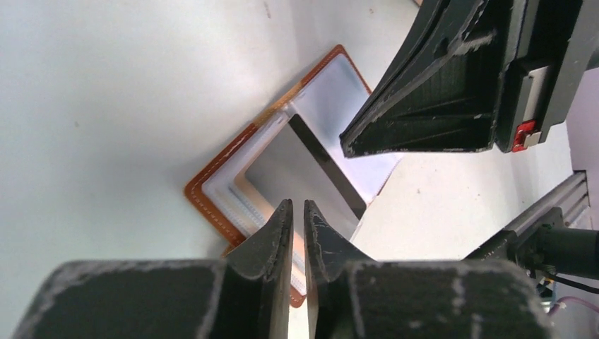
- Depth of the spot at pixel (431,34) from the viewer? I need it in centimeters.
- That's 14.4 cm.
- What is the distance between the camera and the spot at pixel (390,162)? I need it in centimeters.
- The spot at pixel (390,162) sits about 23.9 cm away.
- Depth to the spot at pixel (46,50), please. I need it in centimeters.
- It's 12.7 cm away.
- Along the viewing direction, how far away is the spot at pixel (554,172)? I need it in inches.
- It's 20.1 in away.
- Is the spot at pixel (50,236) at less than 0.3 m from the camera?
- Yes
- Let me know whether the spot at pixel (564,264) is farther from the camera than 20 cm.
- Yes
